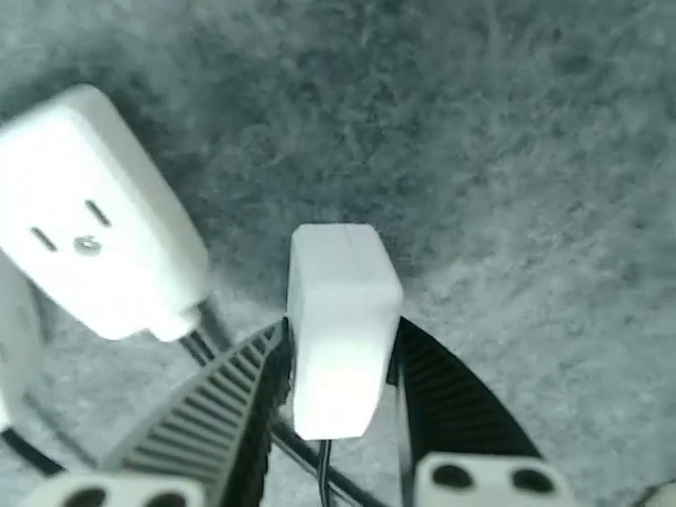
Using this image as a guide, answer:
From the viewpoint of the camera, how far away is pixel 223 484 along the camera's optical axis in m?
0.075

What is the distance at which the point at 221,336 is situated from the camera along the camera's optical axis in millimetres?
133

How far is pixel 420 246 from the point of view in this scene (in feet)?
0.422

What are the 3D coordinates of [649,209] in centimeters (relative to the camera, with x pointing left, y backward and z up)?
(-8.7, -13.3, 1.2)

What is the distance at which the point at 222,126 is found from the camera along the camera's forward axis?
0.108 meters

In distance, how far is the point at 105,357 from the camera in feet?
0.429

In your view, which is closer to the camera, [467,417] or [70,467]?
[467,417]

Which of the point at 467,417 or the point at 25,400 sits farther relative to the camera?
the point at 25,400

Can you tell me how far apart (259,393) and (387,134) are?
6.6 cm

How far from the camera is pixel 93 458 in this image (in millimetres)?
146

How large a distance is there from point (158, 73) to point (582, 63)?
0.317 ft

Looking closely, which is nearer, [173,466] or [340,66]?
[173,466]

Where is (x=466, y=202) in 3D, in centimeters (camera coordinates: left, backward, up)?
(-3.4, -12.5, 1.4)

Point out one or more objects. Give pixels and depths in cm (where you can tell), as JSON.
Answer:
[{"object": "thin cord", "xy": [322, 469]}, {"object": "white socket block", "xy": [96, 233], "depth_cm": 9.4}, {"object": "white plug", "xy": [340, 286], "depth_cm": 9.6}]

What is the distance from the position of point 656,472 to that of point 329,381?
0.532 ft

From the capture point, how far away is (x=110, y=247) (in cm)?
9.6

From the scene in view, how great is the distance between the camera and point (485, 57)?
0.357 ft
